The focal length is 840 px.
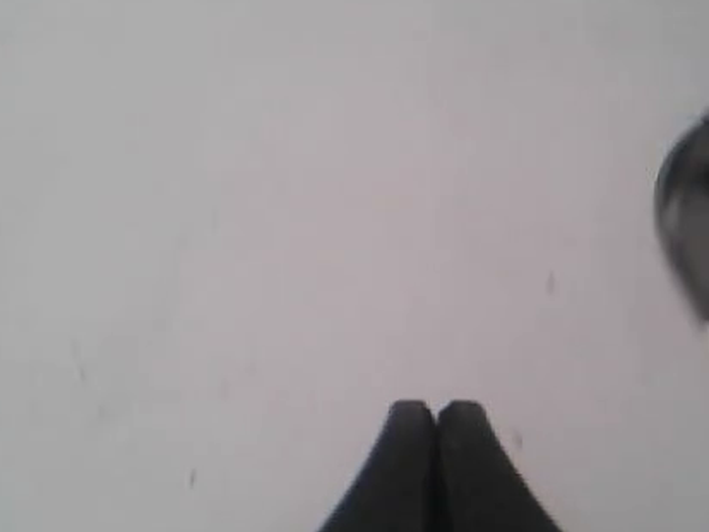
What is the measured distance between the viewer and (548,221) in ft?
1.035

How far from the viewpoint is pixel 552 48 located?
1.337ft

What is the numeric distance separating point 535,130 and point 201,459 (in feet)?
0.663

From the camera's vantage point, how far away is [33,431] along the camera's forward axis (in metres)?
0.240

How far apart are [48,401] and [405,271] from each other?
0.386 feet

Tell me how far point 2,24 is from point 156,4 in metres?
0.067

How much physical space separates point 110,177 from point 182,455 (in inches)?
4.76

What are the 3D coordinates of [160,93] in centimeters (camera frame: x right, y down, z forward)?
(-7.9, -7.1, 35.3)

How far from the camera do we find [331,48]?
1.282ft

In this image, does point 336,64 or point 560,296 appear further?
point 336,64

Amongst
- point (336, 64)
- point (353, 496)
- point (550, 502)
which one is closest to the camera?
point (353, 496)

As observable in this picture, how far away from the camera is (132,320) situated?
268 mm

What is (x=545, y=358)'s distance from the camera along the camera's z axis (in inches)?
10.56

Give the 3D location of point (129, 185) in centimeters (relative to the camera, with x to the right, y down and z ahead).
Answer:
(-8.1, -2.9, 31.2)

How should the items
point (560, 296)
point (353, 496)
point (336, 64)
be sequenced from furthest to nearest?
point (336, 64) → point (560, 296) → point (353, 496)

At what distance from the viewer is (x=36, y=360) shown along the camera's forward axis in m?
0.255

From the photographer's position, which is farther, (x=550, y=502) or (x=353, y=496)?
(x=550, y=502)

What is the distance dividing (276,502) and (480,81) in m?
0.226

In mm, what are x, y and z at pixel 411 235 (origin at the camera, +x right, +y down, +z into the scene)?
(21, -11, 305)

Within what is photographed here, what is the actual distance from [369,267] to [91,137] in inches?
4.76

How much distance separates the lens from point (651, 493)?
9.27 inches

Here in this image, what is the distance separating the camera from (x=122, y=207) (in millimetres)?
303

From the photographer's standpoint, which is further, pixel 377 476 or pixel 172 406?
pixel 172 406
